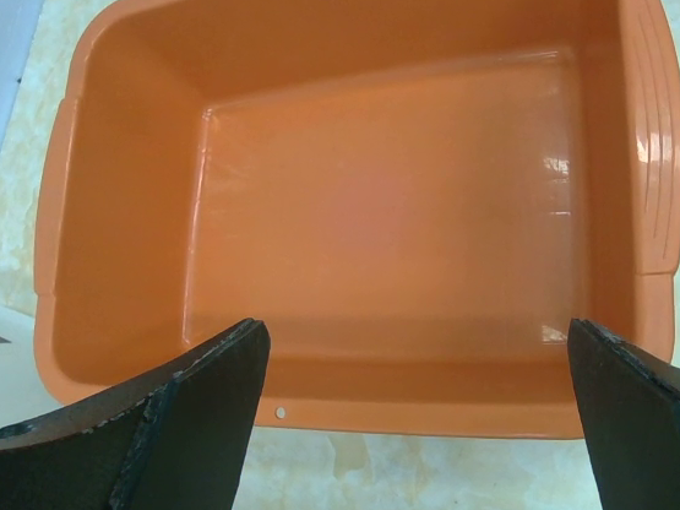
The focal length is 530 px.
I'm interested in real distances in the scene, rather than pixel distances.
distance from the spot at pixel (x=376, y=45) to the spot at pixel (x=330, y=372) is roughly 232 millimeters
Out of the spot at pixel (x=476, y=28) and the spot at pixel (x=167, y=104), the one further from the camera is the spot at pixel (x=167, y=104).
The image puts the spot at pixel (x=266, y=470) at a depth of 398 millimeters.
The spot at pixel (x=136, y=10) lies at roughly 390 millimeters from the camera.
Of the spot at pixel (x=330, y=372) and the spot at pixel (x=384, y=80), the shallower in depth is the spot at pixel (x=330, y=372).
